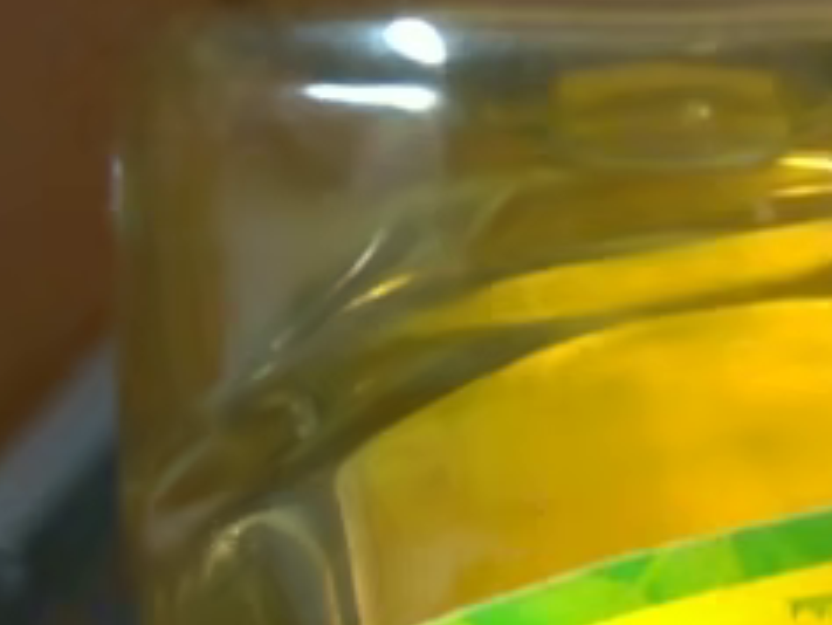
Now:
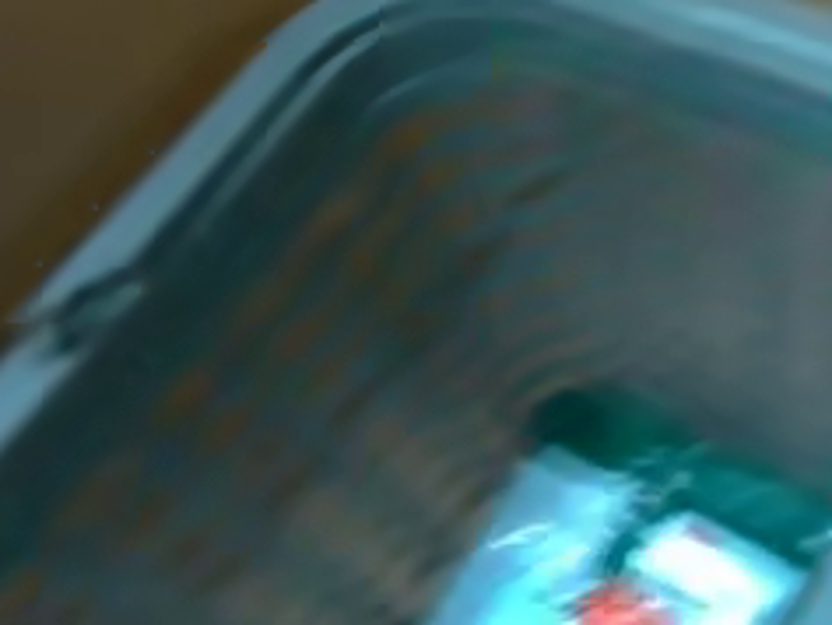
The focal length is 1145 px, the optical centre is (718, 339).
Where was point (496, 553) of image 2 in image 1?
out of view
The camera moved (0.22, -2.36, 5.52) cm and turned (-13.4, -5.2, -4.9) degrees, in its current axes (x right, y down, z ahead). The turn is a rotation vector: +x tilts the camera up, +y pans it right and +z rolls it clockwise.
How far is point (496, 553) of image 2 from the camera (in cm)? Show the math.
Match in image 1: out of view, so can't triangulate
Depth by eye ≈ 50.5 cm
